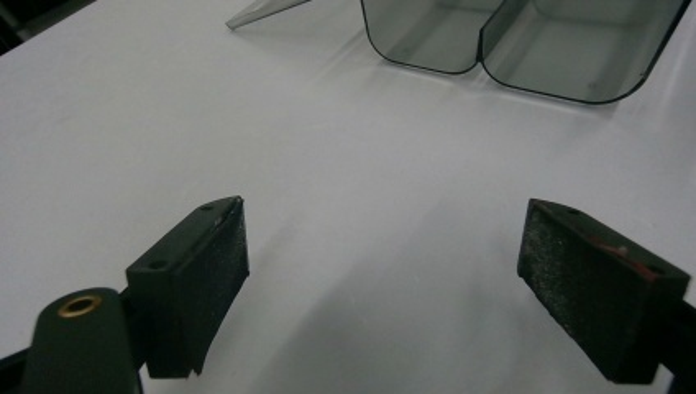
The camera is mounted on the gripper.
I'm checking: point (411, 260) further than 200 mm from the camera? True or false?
False
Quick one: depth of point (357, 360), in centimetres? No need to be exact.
~10 cm
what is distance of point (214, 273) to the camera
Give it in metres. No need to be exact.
~0.08 m
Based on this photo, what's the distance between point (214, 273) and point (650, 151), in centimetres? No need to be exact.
~15 cm
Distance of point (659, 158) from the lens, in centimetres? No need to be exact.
~12 cm
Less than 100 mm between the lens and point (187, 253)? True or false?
True
